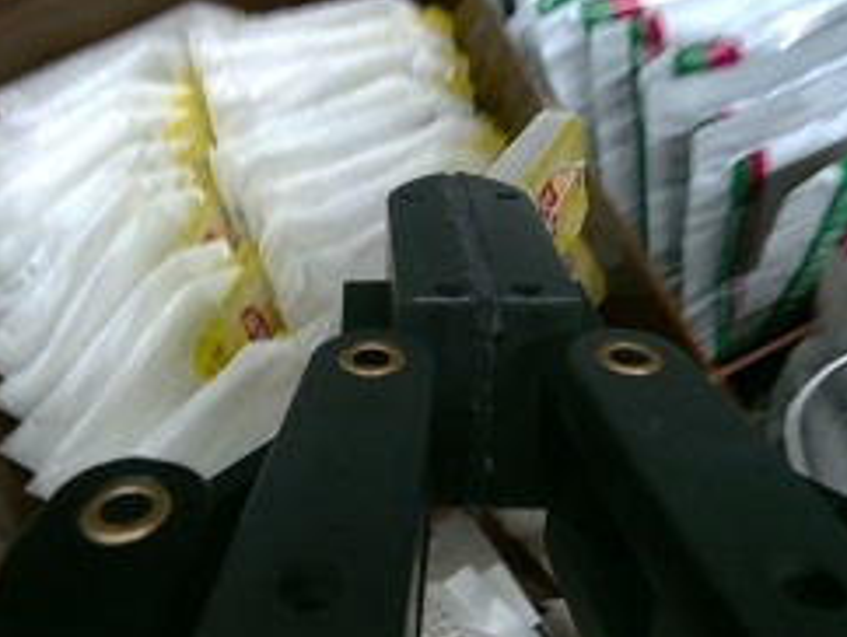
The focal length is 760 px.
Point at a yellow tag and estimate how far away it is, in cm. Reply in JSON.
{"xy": [246, 320], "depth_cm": 16.0}
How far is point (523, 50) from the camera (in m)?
0.162
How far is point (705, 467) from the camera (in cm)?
6.3
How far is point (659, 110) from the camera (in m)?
0.146
